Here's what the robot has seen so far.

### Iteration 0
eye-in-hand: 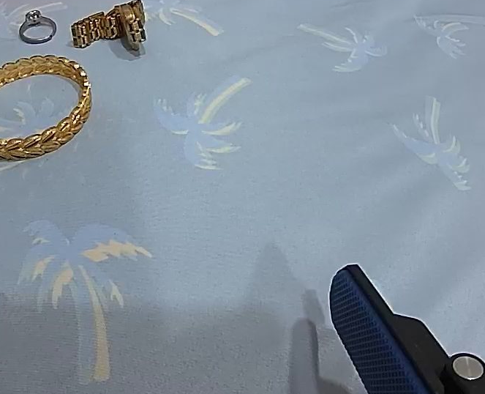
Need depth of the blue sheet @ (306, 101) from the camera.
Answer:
About 198 mm.
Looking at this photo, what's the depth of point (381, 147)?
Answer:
About 187 mm.
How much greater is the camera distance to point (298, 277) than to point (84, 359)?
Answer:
About 27 mm.
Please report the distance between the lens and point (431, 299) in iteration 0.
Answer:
About 145 mm.

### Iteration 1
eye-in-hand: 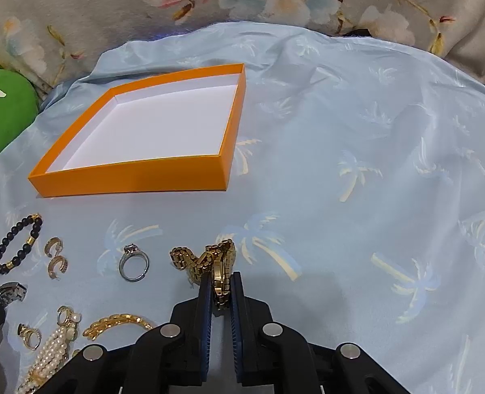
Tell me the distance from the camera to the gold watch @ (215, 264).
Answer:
About 117 mm.
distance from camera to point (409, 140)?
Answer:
About 196 mm.
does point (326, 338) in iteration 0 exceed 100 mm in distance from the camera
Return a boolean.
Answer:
True
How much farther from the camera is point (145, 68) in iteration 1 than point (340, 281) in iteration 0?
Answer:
242 mm.
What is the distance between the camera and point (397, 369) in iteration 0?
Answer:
About 84 mm.
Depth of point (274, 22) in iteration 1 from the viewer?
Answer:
About 387 mm.
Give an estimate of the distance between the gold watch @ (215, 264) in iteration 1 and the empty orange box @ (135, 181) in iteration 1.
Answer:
About 102 mm.
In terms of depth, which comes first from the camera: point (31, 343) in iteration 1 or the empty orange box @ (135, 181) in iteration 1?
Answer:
Point (31, 343) in iteration 1.
